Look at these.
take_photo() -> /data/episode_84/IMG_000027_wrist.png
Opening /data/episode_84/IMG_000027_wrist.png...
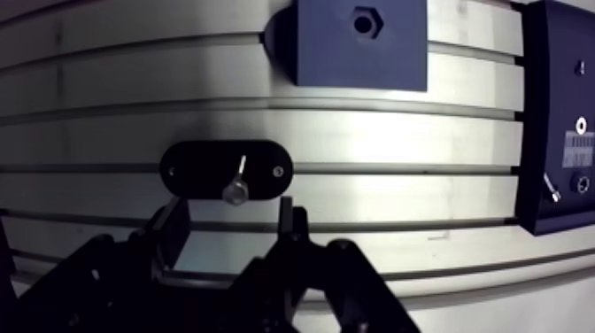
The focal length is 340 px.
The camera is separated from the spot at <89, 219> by two hundred seventy-seven millimetres.
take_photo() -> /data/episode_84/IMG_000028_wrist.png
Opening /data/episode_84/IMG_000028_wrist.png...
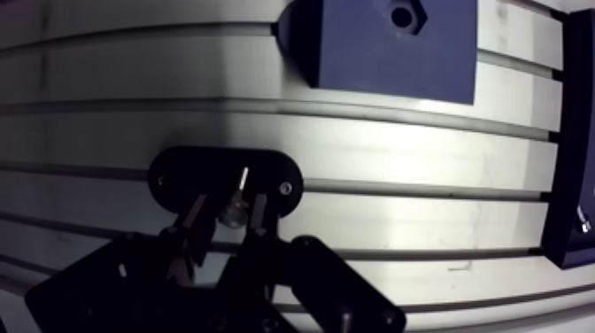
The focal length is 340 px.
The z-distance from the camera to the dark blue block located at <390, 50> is one hundred thirty-six millimetres.
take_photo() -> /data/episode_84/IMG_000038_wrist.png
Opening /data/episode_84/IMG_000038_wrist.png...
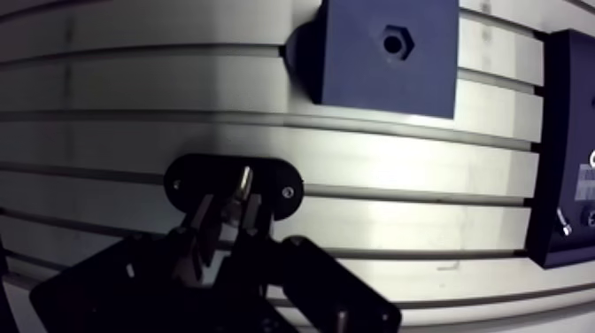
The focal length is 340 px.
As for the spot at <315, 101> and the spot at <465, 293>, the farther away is the spot at <465, 293>.
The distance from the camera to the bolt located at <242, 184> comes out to one hundred ninety-seven millimetres.
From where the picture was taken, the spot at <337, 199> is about two hundred fifty-three millimetres away.
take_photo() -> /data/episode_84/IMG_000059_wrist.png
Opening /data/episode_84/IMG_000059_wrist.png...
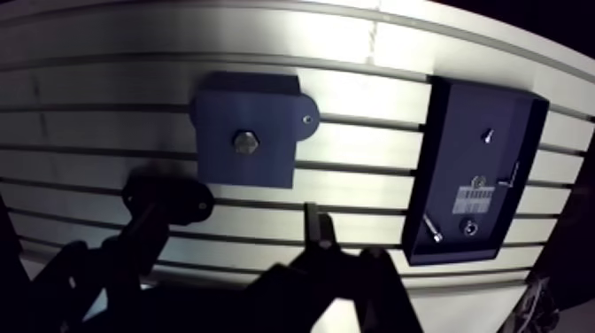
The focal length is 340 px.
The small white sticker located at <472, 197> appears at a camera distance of three hundred forty-seven millimetres.
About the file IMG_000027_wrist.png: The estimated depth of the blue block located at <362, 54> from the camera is one hundred seventy-four millimetres.
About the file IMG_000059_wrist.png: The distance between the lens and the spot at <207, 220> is three hundred sixty-four millimetres.
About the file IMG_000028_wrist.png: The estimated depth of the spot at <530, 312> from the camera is two hundred fifty-four millimetres.
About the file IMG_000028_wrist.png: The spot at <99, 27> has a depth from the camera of one hundred ninety-seven millimetres.
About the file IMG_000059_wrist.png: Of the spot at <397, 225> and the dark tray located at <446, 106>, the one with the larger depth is the spot at <397, 225>.
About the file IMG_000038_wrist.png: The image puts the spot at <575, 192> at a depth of two hundred forty-two millimetres.
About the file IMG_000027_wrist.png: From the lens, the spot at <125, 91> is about two hundred forty-five millimetres away.
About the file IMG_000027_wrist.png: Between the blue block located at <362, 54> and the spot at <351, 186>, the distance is one hundred nineteen millimetres.
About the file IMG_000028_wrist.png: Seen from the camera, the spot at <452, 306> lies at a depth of two hundred fifty-three millimetres.
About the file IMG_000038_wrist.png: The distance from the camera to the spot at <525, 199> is two hundred fifty-nine millimetres.
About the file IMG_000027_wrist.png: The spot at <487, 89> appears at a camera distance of two hundred forty-four millimetres.
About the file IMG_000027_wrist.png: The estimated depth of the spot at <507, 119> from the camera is two hundred fifty-seven millimetres.
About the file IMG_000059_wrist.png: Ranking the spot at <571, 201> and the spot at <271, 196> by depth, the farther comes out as the spot at <571, 201>.
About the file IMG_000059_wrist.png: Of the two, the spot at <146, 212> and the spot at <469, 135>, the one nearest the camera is the spot at <146, 212>.
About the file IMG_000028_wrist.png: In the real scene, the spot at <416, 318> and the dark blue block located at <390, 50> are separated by two hundred seventeen millimetres, point to point.
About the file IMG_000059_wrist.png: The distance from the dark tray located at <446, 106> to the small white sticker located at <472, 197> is one hundred thirty-two millimetres.
